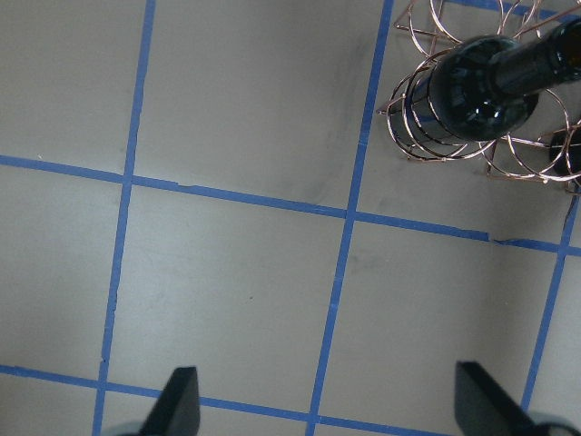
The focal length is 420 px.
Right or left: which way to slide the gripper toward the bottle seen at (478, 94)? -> right
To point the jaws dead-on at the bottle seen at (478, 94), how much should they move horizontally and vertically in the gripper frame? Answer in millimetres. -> right 109 mm, up 128 mm
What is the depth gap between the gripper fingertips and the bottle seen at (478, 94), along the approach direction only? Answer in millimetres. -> about 124 mm
